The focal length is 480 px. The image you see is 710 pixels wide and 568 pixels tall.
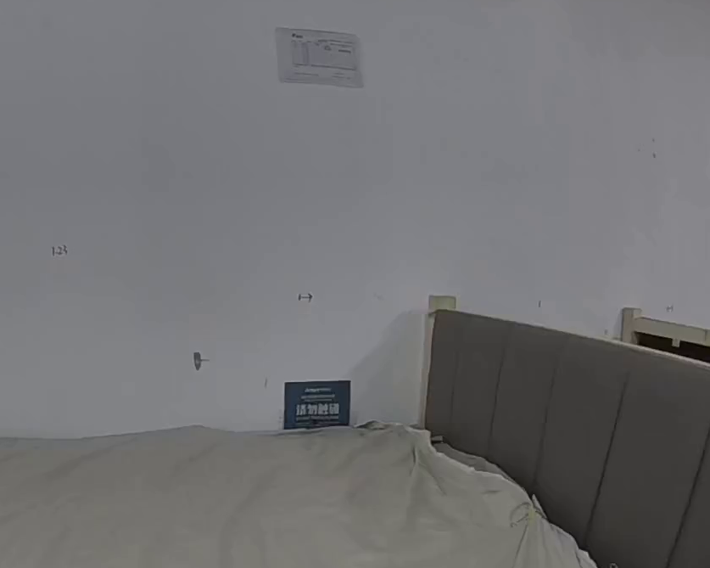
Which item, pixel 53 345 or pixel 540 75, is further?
pixel 540 75

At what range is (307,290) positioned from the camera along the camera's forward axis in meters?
1.210

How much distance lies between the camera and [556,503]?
695mm

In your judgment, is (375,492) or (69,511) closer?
(69,511)

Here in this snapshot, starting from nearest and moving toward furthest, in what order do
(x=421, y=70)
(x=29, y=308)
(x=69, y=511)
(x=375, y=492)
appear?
1. (x=69, y=511)
2. (x=375, y=492)
3. (x=29, y=308)
4. (x=421, y=70)

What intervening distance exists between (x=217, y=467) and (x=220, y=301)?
0.427 m

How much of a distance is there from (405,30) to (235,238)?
782 mm

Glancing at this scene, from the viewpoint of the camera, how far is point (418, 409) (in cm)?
131.8

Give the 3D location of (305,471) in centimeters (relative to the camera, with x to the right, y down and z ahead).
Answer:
(-8.2, 35.1, 86.6)

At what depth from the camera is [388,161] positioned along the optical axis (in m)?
1.280

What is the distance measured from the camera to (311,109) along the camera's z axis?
121.2 centimetres

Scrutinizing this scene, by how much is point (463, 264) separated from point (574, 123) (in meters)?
0.671

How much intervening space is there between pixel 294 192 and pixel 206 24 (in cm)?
50.2

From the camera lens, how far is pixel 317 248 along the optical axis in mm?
1218

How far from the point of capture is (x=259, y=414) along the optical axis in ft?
3.838

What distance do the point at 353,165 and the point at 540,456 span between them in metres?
0.817

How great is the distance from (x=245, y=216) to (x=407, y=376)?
0.595m

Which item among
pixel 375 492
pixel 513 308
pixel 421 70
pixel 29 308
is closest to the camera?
pixel 375 492

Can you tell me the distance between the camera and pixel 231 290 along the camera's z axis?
1.147 metres

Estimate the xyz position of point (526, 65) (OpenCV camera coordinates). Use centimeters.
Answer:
(58.3, -69.0, 144.2)

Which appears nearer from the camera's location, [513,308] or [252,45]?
[252,45]

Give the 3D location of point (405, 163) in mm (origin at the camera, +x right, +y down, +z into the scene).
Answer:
(147, -320, 1298)

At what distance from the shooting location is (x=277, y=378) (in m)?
1.187
